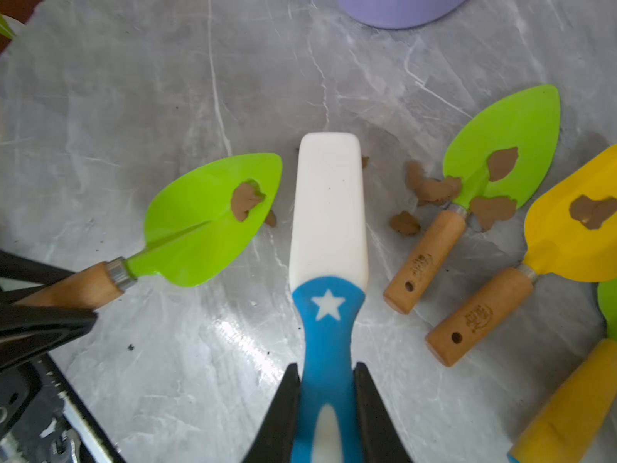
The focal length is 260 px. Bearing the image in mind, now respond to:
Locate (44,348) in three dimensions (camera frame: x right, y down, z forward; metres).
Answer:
(-0.137, 0.057, 0.143)

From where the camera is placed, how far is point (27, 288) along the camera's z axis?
151 mm

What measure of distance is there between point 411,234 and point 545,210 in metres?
0.098

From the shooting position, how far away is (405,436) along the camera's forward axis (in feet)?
0.620

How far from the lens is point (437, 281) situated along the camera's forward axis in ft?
0.664

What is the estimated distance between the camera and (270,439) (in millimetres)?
65

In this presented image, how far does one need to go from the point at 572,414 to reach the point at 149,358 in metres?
0.320

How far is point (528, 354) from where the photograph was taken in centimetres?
18.0

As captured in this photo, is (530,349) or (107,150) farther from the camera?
(107,150)

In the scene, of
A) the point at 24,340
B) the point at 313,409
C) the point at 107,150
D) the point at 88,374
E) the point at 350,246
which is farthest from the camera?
the point at 107,150

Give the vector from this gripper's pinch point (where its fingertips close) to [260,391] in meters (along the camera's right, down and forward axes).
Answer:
(-0.045, 0.074, 0.123)

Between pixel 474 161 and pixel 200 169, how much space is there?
21.2 cm

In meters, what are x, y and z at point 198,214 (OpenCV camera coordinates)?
(-0.072, -0.010, 0.177)

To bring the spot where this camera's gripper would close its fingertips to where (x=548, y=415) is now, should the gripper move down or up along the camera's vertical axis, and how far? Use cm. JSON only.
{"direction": "down", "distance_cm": 5.6}

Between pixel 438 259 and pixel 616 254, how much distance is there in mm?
122

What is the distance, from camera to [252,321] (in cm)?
23.0

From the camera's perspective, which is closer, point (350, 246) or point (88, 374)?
point (350, 246)

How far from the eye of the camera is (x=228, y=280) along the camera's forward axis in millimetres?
242

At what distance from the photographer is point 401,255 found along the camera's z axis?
21.2 centimetres

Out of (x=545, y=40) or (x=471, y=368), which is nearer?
(x=471, y=368)

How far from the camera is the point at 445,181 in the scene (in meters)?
0.206

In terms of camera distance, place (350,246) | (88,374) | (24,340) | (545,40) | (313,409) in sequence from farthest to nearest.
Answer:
(88,374) → (545,40) → (24,340) → (350,246) → (313,409)

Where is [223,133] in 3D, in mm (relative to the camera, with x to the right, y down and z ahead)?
(-86, -94, 271)

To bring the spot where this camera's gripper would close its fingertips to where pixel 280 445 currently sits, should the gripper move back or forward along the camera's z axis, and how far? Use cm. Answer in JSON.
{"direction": "back", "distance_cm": 3.2}

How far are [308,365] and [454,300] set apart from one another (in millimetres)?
161

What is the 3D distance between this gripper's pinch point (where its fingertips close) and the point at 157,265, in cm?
12.4

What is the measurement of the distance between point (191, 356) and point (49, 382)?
15.2cm
